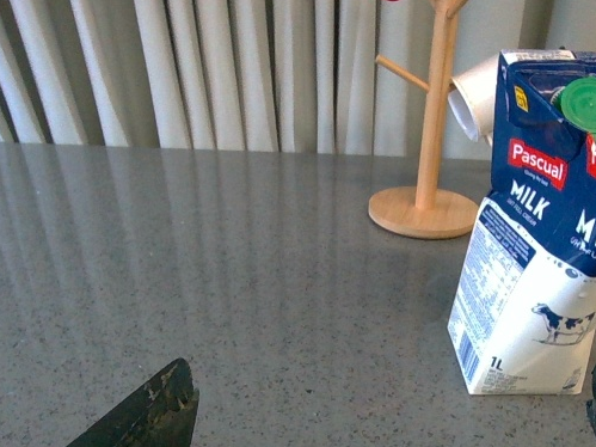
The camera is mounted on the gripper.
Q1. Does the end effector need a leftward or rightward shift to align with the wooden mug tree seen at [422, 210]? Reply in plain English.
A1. To reach the wooden mug tree seen at [422, 210], the hand has to go right.

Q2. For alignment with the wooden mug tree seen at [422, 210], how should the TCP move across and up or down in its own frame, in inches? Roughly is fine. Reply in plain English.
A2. To line the gripper up with the wooden mug tree seen at [422, 210] in its own frame, it should move 3 inches right and 6 inches down.

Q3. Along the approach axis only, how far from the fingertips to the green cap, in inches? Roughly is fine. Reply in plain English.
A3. The green cap lies ahead of the gripper tips, along the gripper axis, by 6 inches.

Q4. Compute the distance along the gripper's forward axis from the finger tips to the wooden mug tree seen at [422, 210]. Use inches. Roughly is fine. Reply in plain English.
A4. The approach-axis offset between the TCP and the wooden mug tree seen at [422, 210] is 16 inches.

